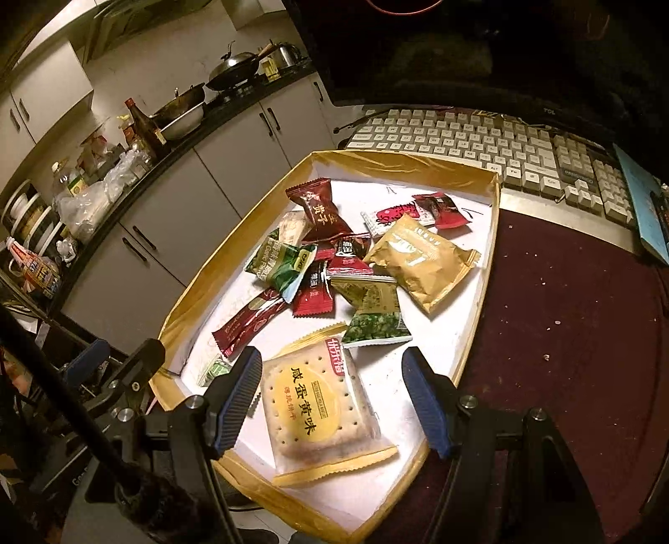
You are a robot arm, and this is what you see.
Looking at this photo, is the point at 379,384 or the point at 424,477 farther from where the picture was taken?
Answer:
The point at 379,384 is further.
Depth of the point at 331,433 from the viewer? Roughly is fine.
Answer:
0.14m or so.
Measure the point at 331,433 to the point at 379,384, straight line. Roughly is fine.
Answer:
Around 0.05m.
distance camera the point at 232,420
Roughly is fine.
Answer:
The point at 232,420 sits about 0.08m away.
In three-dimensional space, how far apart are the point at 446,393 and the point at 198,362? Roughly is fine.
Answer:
Roughly 0.22m in a straight line.
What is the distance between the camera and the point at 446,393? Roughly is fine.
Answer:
Somewhere near 0.08m.
